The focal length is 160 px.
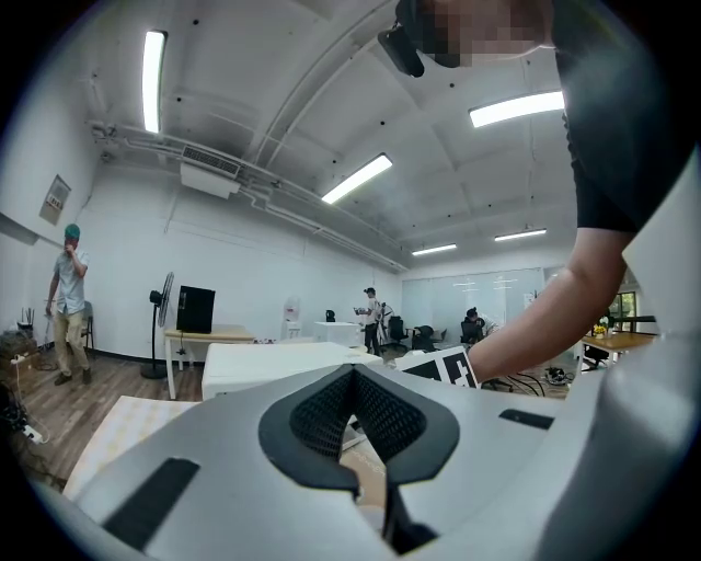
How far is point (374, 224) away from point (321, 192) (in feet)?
6.449

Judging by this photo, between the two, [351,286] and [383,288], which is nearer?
[351,286]

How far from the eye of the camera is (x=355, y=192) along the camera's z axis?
3343 millimetres

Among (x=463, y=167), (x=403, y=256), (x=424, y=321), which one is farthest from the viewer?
(x=403, y=256)

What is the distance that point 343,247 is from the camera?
435.2cm

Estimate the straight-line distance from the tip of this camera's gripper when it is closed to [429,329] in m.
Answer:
2.130

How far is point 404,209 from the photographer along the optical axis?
392.4 cm

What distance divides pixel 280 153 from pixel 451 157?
2.863m

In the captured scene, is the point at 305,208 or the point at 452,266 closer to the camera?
the point at 305,208

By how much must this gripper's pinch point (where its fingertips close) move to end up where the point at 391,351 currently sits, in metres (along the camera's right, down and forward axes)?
(1.273, 2.120, 4.784)

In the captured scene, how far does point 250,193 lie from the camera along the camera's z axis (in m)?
2.244

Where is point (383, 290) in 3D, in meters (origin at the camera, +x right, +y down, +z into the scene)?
(1.082, 0.292, 5.322)

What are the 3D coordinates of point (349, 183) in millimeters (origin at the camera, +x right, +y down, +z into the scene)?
(-9, -1312, 2015)

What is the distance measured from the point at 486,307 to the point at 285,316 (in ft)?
16.577

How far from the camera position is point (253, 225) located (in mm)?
2786

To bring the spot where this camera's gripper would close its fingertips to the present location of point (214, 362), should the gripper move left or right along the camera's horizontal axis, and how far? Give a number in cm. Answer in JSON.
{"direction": "left", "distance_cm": 27.1}

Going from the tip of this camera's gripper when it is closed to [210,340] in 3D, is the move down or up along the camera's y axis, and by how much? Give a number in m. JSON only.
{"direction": "down", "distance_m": 0.563}

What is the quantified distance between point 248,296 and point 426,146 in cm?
389.0

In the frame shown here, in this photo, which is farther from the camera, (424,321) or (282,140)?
(424,321)

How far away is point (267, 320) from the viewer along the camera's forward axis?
285.4 cm

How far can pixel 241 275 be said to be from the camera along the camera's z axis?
102.66 inches

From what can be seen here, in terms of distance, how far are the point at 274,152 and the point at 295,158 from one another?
0.439 m

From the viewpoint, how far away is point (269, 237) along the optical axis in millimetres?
3004

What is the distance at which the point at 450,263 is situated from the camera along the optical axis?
483.3cm

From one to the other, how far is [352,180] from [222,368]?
7.484ft

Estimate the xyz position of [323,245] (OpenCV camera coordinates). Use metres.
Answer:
(-0.646, -0.863, 3.880)

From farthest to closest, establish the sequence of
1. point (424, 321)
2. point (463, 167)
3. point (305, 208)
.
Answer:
point (424, 321)
point (305, 208)
point (463, 167)
